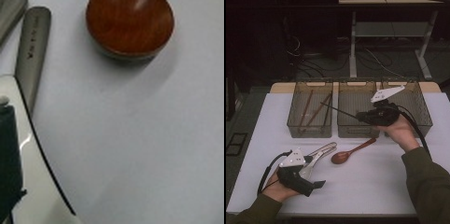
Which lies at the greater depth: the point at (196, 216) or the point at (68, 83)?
The point at (68, 83).
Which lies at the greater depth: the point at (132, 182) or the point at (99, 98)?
The point at (99, 98).
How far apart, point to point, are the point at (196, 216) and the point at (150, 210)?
About 0.7 inches.
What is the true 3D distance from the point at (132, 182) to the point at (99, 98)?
About 1.6 inches.
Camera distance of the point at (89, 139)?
About 5.8 inches.
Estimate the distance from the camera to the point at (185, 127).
About 5.9 inches.
